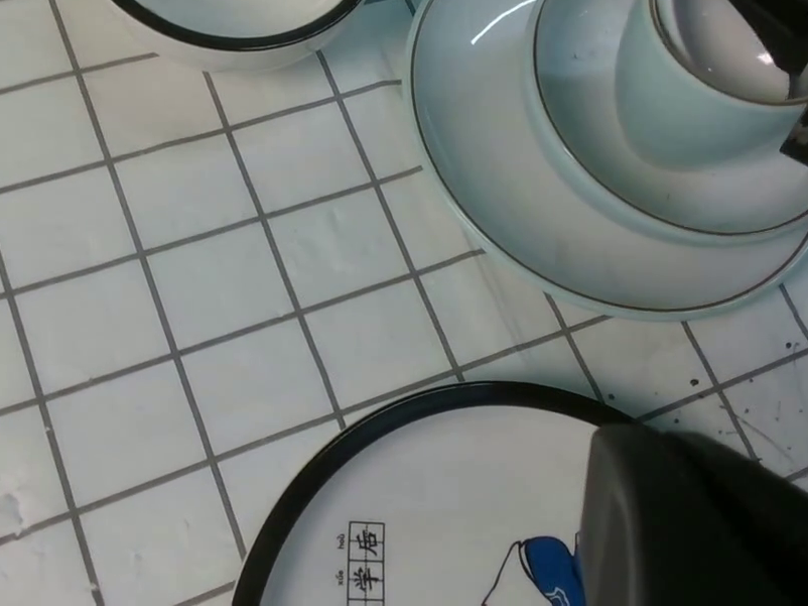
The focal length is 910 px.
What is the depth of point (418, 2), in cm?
39.0
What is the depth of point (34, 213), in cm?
33.2
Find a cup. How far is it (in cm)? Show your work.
Pixel: (696, 125)
Edges: (630, 14), (747, 154)
Apparent span = sqrt((747 - 630)**2 + (154 - 14)**2) = 182 px
Real span ~ 6.6 cm
Depth = focal length * real span / apparent span = 910 * 6.6 / 182 = 33.0 cm
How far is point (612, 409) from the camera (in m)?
0.317
